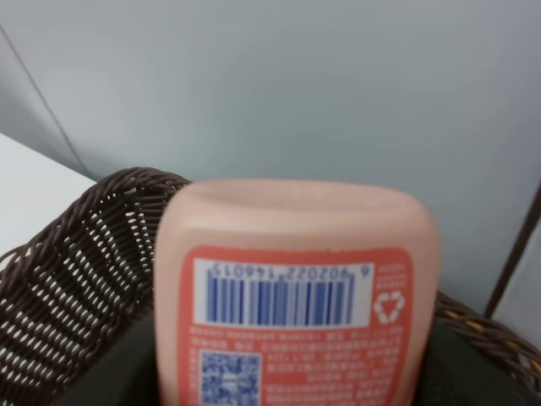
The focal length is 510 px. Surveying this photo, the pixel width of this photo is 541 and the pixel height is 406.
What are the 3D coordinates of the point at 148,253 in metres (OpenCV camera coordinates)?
(-0.090, 0.034, 0.381)

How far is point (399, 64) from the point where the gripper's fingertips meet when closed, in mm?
198

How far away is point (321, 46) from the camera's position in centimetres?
29.0

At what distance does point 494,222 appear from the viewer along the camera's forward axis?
323 millimetres

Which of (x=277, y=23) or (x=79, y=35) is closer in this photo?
(x=277, y=23)

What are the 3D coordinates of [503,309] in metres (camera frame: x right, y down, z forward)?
(0.170, 0.073, 0.372)

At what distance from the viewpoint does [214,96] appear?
373 mm

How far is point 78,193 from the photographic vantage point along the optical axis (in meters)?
0.493

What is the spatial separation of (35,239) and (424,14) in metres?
0.255

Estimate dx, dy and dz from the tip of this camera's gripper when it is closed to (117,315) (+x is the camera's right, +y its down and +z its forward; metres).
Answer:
(-0.118, 0.050, 0.265)

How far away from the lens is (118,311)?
38.5 cm

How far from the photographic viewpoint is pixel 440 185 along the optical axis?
324 millimetres

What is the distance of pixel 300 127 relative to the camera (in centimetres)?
35.1

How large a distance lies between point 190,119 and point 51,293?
16.7 centimetres

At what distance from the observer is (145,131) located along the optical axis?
1.501ft

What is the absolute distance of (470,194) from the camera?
315 millimetres

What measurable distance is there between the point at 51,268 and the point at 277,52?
0.196m

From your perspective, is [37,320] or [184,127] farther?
[184,127]

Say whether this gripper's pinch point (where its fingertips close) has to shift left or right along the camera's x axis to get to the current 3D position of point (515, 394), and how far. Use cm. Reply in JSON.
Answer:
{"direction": "right", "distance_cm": 3.4}

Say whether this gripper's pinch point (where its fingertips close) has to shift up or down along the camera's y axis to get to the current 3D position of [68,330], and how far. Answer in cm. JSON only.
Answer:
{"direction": "down", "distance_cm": 5.4}

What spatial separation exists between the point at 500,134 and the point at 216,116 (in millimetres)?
202

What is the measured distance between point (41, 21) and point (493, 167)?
356 millimetres

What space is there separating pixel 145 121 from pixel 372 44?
23.8 centimetres

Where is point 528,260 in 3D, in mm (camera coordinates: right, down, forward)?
(166, 34, 329)
